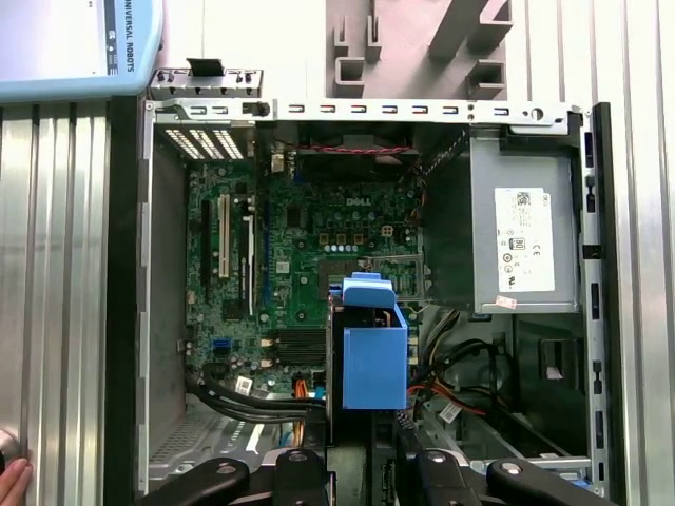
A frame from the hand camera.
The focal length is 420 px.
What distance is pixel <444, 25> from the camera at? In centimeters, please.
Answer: around 41.8 cm
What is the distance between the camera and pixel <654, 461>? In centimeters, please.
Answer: around 46.5 cm
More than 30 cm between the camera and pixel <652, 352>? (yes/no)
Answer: yes
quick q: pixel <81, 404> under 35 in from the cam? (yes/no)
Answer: yes
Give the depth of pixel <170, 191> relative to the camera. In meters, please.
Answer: around 0.392 m
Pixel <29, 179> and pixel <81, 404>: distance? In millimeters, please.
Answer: around 251 mm
